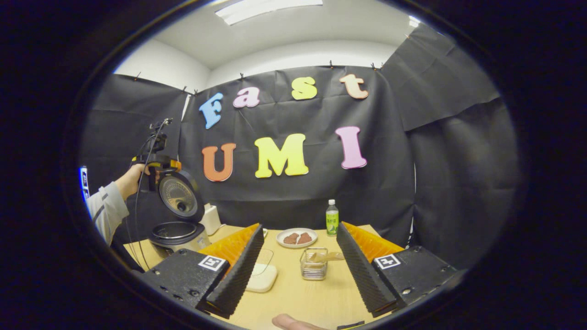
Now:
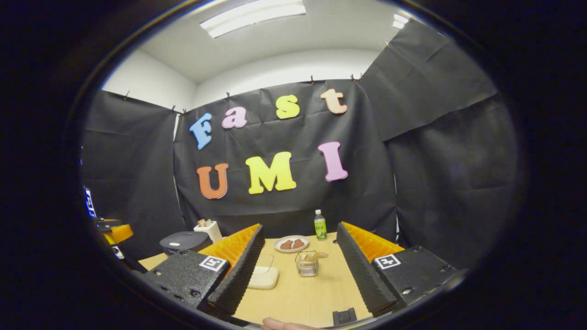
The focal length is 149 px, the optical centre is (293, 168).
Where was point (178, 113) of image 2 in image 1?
[188, 94]
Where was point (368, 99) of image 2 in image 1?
[390, 88]
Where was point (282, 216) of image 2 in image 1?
[289, 204]
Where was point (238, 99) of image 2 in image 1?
[252, 79]
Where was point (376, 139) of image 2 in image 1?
[398, 128]
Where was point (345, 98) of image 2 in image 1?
[365, 84]
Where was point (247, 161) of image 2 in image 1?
[257, 142]
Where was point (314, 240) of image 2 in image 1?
[323, 235]
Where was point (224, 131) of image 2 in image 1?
[234, 110]
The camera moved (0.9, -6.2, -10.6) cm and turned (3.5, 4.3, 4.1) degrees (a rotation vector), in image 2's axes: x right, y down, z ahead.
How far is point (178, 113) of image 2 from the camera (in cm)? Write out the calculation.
In image 1: (188, 94)
Lens distortion: too large to triangulate
Depth: about 117.7 cm
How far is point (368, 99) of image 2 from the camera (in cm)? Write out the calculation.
In image 1: (390, 88)
Lens distortion: too large to triangulate
Depth: about 105.4 cm
